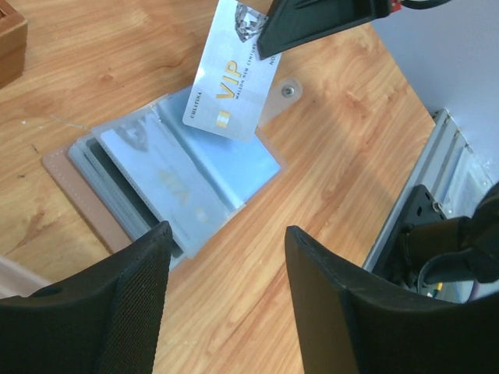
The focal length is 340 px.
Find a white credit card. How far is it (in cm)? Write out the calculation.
Position in the image: (235, 75)
Endpoints: (201, 59), (271, 81)
Span in the image = √((271 − 201)² + (81 − 59)²) = 73 px
True span ≈ 5.2 cm
Depth = focal length × true span ÷ span in the image = 340 × 5.2 ÷ 73 = 24.2 cm
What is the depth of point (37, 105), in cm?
20.5
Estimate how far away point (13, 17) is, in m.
0.163
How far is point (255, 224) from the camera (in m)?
0.269
